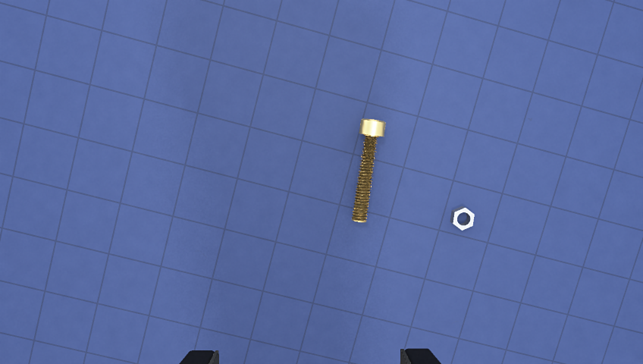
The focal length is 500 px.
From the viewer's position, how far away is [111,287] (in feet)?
1.045

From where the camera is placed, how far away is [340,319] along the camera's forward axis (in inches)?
12.89

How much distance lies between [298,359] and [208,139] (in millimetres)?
155

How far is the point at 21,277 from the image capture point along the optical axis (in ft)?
1.035

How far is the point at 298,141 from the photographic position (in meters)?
0.314

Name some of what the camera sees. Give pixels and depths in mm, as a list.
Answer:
- nut (467,222): 320 mm
- bolt (367,166): 306 mm

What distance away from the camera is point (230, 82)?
0.309m

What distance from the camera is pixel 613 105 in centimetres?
32.0

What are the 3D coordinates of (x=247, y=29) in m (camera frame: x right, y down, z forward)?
(-0.045, -0.094, 0.306)

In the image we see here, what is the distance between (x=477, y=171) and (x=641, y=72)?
122 millimetres

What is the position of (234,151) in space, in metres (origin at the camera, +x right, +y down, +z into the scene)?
(-0.055, -0.019, 0.313)

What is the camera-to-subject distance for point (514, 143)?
32.0 centimetres

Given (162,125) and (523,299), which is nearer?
(162,125)

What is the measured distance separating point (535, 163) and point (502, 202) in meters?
0.033

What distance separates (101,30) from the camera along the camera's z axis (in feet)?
0.991

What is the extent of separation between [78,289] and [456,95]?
27.0 cm

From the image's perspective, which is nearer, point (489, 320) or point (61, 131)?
point (61, 131)
